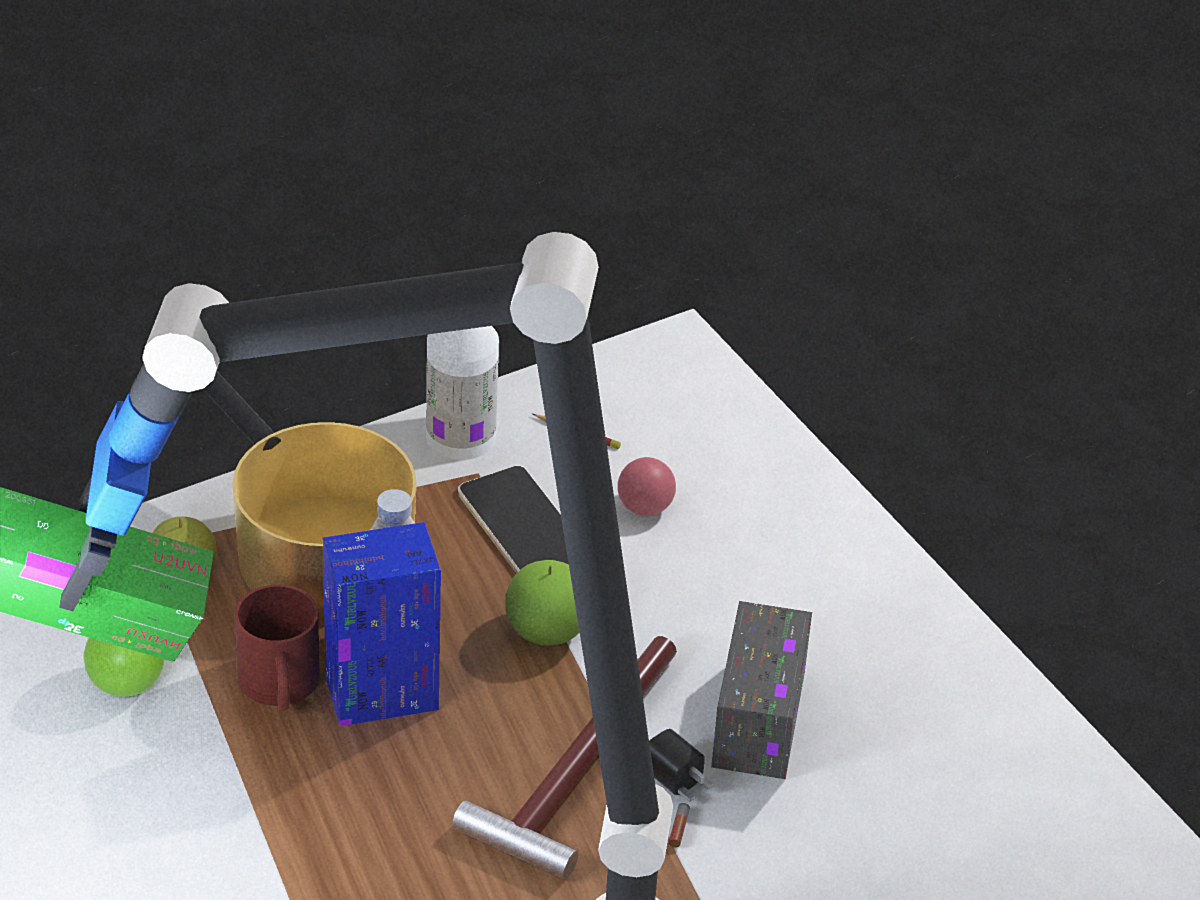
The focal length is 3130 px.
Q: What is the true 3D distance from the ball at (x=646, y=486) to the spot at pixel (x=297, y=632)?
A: 0.37 m
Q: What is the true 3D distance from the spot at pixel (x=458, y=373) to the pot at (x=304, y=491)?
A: 0.19 m
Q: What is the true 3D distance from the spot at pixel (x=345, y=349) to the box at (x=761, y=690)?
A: 1.87 m
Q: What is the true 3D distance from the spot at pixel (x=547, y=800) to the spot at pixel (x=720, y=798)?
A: 0.16 m
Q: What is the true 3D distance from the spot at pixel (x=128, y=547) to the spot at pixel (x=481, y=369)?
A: 0.66 m
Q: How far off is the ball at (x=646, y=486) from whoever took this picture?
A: 2.99 m
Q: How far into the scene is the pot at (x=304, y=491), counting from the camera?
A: 3.01 m
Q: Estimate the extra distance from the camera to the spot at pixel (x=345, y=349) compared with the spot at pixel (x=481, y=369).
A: 1.51 m
